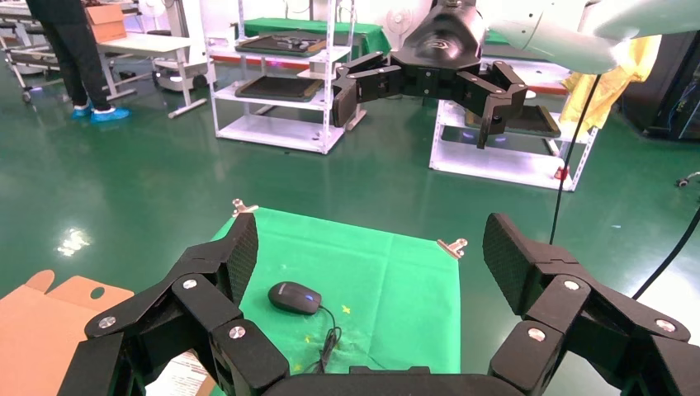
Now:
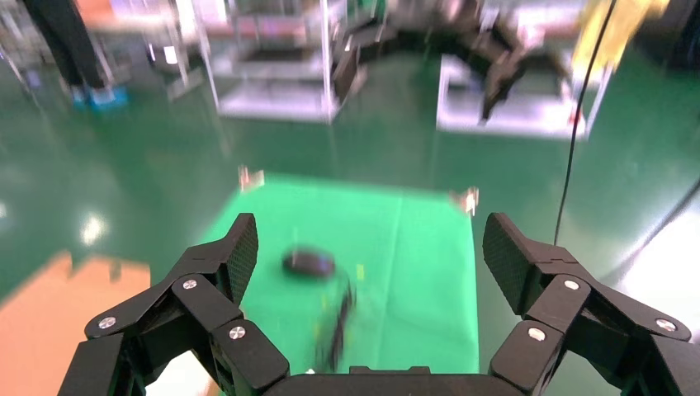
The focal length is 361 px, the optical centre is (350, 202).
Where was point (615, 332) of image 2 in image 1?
on the gripper
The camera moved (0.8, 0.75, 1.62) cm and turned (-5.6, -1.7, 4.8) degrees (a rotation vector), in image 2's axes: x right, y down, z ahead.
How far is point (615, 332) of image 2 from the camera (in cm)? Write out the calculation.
Match in image 1: it moves with the camera, so can't triangulate
Depth ≈ 9.5 cm
